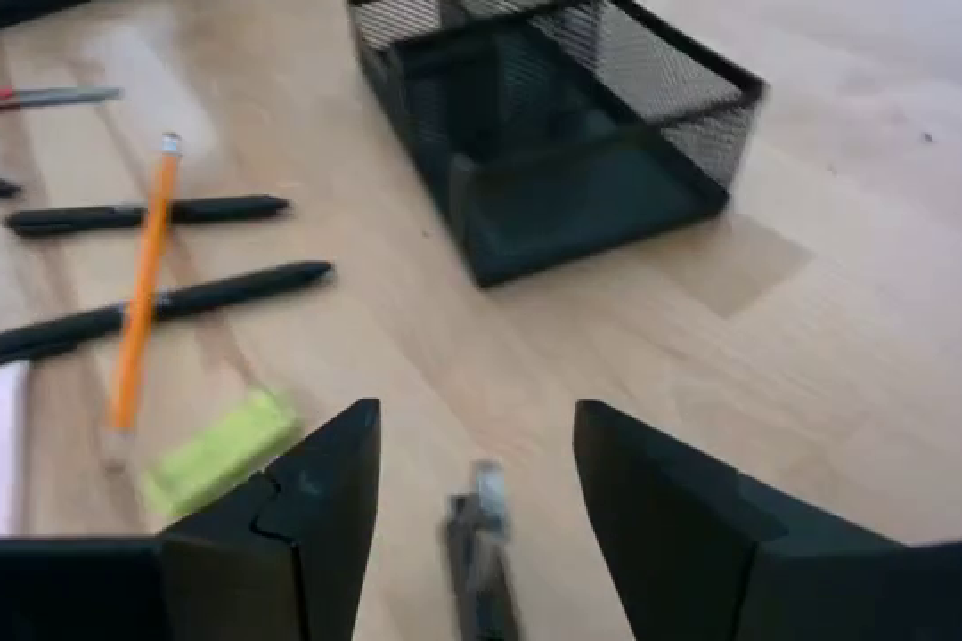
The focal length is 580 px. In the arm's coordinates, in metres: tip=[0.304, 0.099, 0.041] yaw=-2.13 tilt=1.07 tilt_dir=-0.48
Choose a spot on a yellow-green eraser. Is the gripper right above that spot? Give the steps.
Yellow-green eraser: at (214, 462)
Going straight down, the gripper lands at: (493, 536)
Error right in the image ≈ -0.082 m
Error up in the image ≈ 0.024 m
Image right, in the arm's axes = (cos(yaw), sin(yaw)) = (cos(-2.13), sin(-2.13)) = (-0.531, -0.848)
Image up, in the arm's axes = (-sin(yaw), cos(yaw)) = (0.848, -0.531)
Move = error right * image right + error up * image up = -0.082 * (-0.531, -0.848) + 0.024 * (0.848, -0.531) = (0.064, 0.057) m
New position = tip + move = (0.304, 0.099) + (0.064, 0.057) = (0.368, 0.156) m
Length of the move = sqrt(0.064^2 + 0.057^2) = 0.086 m
Lined up (within 0.02 m)? 0.086 >= 0.02, so no
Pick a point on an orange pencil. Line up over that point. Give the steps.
Orange pencil: at (139, 312)
Going straight down, the gripper lands at: (493, 536)
Error right in the image ≈ -0.125 m
Error up in the image ≈ 0.085 m
Image right, in the arm's axes = (cos(yaw), sin(yaw)) = (cos(-2.13), sin(-2.13)) = (-0.531, -0.848)
Image up, in the arm's axes = (-sin(yaw), cos(yaw)) = (0.848, -0.531)
Move = error right * image right + error up * image up = -0.125 * (-0.531, -0.848) + 0.085 * (0.848, -0.531) = (0.138, 0.061) m
New position = tip + move = (0.304, 0.099) + (0.138, 0.061) = (0.442, 0.160) m
Length of the move = sqrt(0.138^2 + 0.061^2) = 0.151 m
Already lined up (within 0.02 m)? 0.151 >= 0.02, so no
